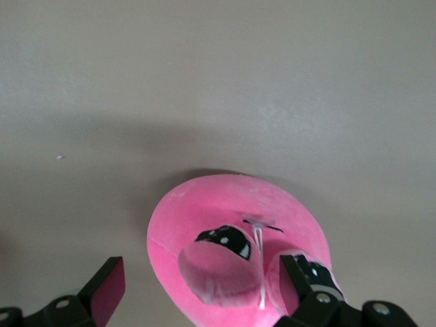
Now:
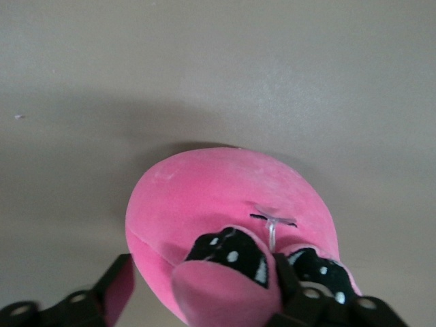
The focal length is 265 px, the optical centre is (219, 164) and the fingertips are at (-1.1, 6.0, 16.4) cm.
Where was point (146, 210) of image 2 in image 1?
[162, 219]
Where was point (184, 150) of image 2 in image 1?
[196, 176]
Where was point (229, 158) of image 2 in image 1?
[230, 180]
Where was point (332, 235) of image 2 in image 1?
[320, 243]
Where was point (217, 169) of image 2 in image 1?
[219, 187]
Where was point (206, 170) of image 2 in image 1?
[210, 188]
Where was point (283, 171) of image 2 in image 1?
[276, 191]
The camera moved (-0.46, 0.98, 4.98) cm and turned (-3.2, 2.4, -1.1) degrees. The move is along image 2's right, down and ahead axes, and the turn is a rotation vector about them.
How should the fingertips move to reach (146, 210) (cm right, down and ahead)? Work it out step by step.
Same point in image 1: (162, 219)
Lens distortion: small
Without the rotation = (162, 219) rotated by (3.2, -2.4, 1.1) degrees = (150, 203)
Shift in y = 203 − 210 = -7 px, too small to triangulate
Estimated depth ≈ 21.2 cm
Right of the camera = (x − centre x) × depth ÷ focal length = (146 − 219) × 21.2 ÷ 265 = -5.8 cm
Down from the camera = (y − centre y) × depth ÷ focal length = (210 − 164) × 21.2 ÷ 265 = 3.7 cm
Offset = (right, down, depth) − fingertips = (-5.8, 3.7, 21.2) − (-1.1, 6.0, 16.4) = (-4.7, -2.3, 4.8) cm
Between the fingers? no
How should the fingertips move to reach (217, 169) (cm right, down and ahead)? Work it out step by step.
Same point in image 1: (219, 187)
Lens distortion: small
Without the rotation = (219, 187) rotated by (3.2, -2.4, 1.1) degrees = (208, 172)
Shift in x = 208 − 217 = -9 px, too small to triangulate
Estimated depth ≈ 22.6 cm
Right of the camera = (x − centre x) × depth ÷ focal length = (217 − 219) × 22.6 ÷ 265 = -0.2 cm
Down from the camera = (y − centre y) × depth ÷ focal length = (169 − 164) × 22.6 ÷ 265 = 0.4 cm
Offset = (right, down, depth) − fingertips = (-0.2, 0.4, 22.6) − (-1.1, 6.0, 16.4) = (0.9, -5.6, 6.2) cm
Between the fingers? no
